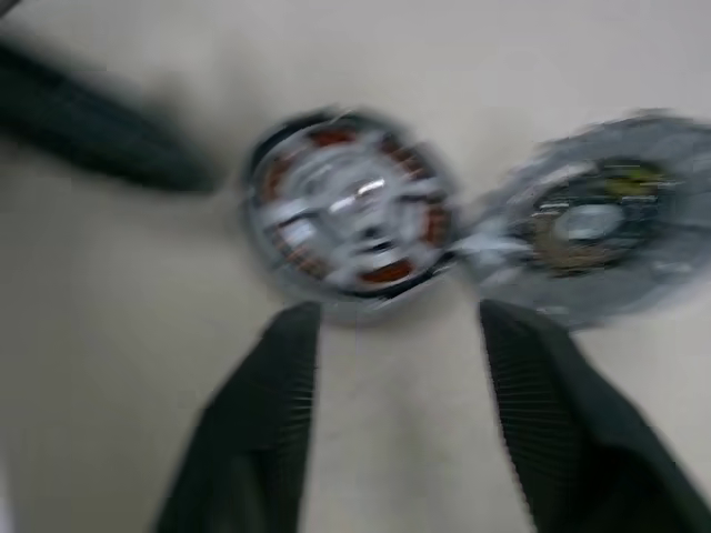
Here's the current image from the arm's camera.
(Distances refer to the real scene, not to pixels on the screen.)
The segment joining point (369, 272) and point (312, 231) has a length of 3 cm.
The segment joining point (520, 456) and point (459, 254) has a length of 11 cm.
The segment joining point (321, 288) and point (252, 192) has a length of 5 cm.
From the viewpoint of this photo, point (520, 456) is 8 cm away.
Point (369, 272) sits 17 cm from the camera.
Seen from the camera, point (312, 231) lies at a depth of 17 cm.
The scene depth at point (321, 288) is 16 cm.
Point (252, 192) appears at a camera distance of 17 cm.
